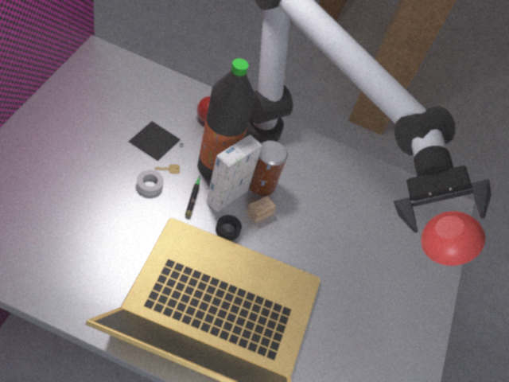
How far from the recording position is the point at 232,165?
114.4 centimetres

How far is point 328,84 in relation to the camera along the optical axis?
8.832ft

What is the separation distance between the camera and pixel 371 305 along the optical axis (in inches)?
47.39

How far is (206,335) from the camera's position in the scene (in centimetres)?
108.3

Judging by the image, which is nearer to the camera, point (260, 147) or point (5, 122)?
point (260, 147)

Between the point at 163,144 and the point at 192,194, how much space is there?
15.7 centimetres

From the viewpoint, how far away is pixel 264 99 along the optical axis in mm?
1313

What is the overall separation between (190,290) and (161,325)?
0.093m

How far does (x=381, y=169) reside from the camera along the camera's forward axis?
1.433 meters

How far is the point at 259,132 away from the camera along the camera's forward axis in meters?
1.378

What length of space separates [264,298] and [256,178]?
0.267 metres

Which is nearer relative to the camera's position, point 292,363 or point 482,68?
point 292,363

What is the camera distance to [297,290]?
117.6cm

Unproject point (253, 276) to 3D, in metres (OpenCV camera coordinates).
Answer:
(-0.002, 0.172, 1.175)

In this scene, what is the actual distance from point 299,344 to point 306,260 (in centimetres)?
19.3

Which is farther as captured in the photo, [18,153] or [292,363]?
[18,153]

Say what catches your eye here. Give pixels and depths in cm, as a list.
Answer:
- laptop (215, 307): 111.8 cm
- tile (154, 140): 134.2 cm

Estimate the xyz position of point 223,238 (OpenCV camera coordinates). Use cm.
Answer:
(-6.5, 9.8, 121.4)
